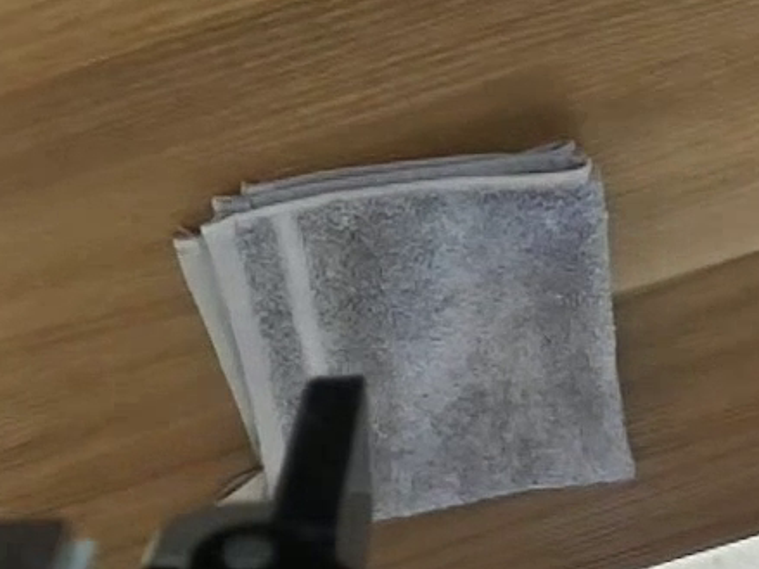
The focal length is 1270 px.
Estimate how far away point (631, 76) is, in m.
0.52
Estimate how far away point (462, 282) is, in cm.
52.3
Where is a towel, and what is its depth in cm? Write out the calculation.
Pixel: (469, 331)
Edge pixels: (223, 367), (613, 306)
Size in pixels = √((613 − 223)² + (367 − 306)²) = 395 px
Actual size ≈ 17.3 cm
Distance = focal length × actual size ÷ size in pixels = 1270 × 17.3 ÷ 395 = 55.6 cm
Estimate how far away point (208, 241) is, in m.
0.53
